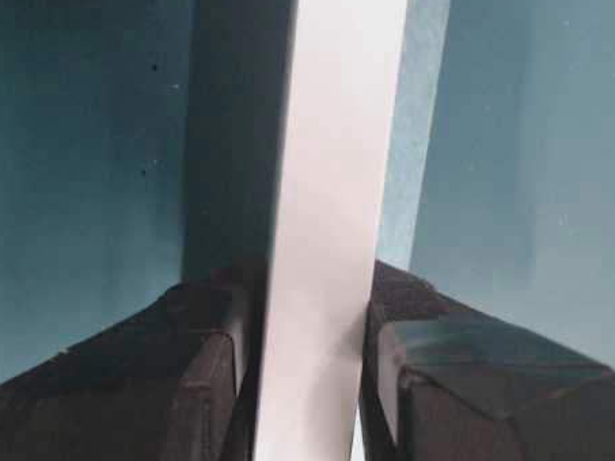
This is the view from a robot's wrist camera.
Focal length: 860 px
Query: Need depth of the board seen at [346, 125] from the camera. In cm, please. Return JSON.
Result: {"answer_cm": 11.7}
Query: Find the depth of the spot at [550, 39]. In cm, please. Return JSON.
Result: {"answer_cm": 15.0}
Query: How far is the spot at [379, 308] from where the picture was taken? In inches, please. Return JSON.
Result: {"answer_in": 4.7}
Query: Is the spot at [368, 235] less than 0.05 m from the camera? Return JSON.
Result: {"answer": false}
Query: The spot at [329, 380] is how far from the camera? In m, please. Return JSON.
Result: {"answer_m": 0.127}
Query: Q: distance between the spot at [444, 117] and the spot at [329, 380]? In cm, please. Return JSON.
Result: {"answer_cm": 5.4}
